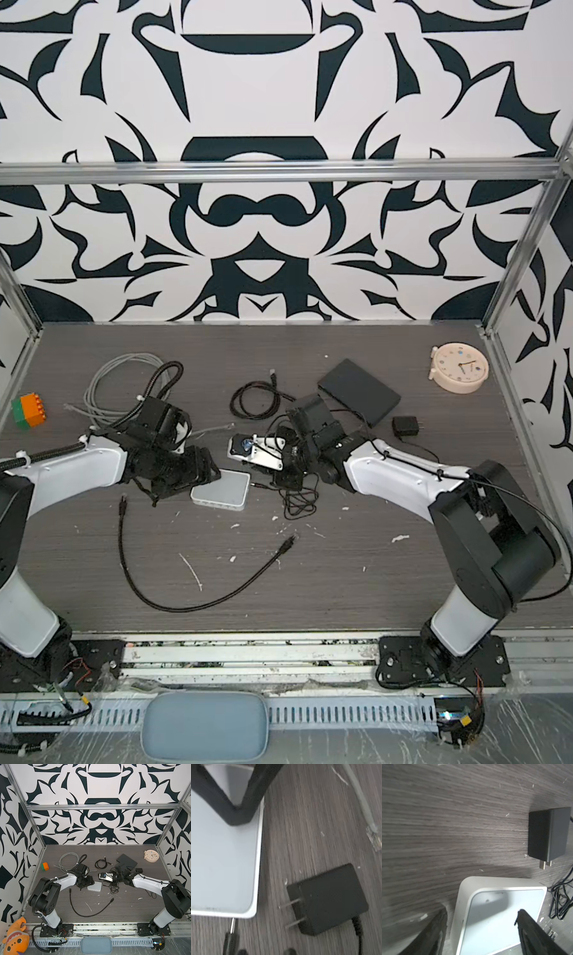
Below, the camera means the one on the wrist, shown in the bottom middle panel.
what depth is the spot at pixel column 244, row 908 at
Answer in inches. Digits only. 6.6
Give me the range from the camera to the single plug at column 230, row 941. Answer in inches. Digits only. 7.1
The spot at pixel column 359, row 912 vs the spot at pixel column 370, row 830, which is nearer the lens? spot at pixel column 359, row 912
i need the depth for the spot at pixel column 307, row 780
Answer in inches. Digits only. 9.0
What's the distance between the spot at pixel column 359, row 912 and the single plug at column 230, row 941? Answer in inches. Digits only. 3.7
